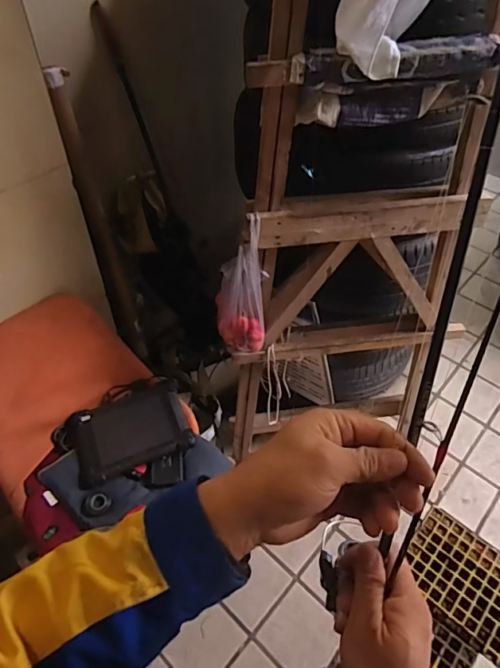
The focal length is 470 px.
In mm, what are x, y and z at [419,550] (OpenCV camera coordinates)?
(550, 703, 1559)

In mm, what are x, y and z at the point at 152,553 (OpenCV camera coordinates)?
(-69, 156, 337)

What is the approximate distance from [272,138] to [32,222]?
1.990 ft

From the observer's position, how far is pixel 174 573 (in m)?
0.335

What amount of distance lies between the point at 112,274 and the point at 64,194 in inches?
14.06

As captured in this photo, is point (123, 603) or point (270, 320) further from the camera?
point (270, 320)

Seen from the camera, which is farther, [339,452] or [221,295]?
[221,295]

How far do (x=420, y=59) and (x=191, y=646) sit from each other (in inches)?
62.51

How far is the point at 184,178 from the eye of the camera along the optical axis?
4.939 ft

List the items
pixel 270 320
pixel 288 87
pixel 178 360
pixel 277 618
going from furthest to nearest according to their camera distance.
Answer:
pixel 178 360, pixel 277 618, pixel 270 320, pixel 288 87

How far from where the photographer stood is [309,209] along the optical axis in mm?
1087

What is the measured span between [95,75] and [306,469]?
3.890 ft

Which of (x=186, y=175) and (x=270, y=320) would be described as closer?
(x=270, y=320)

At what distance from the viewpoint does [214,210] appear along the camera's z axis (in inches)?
65.13

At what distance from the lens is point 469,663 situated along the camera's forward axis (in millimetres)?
1368

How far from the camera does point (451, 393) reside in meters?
2.017

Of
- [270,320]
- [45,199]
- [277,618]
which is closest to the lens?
[45,199]

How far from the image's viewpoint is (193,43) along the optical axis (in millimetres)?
1295

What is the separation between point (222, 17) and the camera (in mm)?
1299

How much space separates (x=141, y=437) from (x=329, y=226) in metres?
0.732

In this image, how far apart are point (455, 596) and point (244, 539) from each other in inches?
57.36

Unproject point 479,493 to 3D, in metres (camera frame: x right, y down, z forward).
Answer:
(0.814, 0.563, 1.699)

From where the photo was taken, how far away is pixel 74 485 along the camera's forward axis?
1225mm
